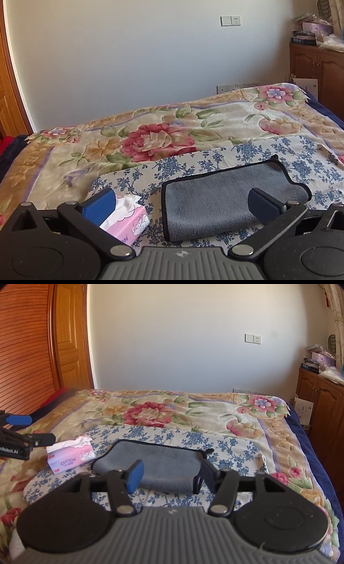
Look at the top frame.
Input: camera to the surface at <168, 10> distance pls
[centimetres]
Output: 139.0
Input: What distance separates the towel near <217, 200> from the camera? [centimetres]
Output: 41.1
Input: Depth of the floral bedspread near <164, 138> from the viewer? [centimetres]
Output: 75.1
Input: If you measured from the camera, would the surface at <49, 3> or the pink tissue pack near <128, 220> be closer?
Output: pink tissue pack near <128, 220>
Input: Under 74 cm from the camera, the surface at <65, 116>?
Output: No.
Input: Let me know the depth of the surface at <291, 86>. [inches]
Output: 37.4
